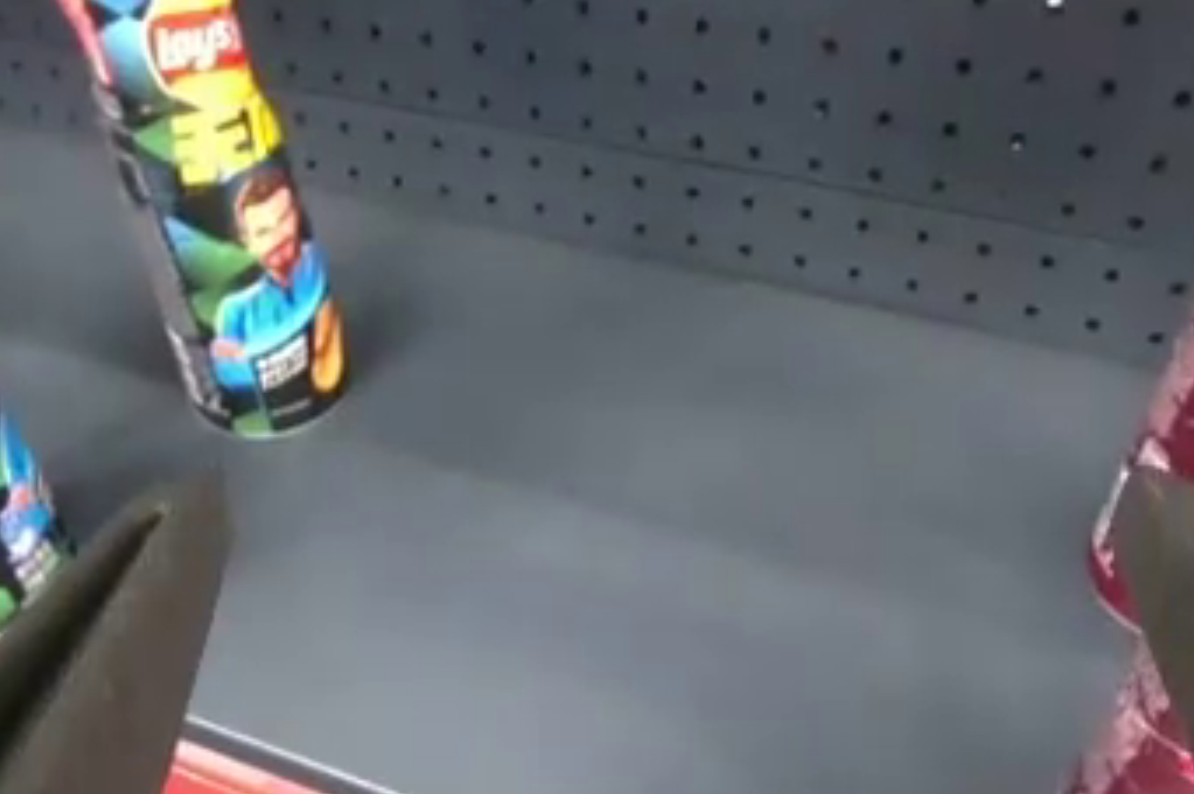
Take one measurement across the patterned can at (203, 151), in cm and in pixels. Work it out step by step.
Real span ≈ 5.2 cm
Endpoints: (122, 183), (279, 123)
Apparent span = √((279 - 122)² + (183 - 123)²) = 168 px
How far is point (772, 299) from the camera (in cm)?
50.2
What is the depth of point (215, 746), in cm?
35.2
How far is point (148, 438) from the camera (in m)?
0.449
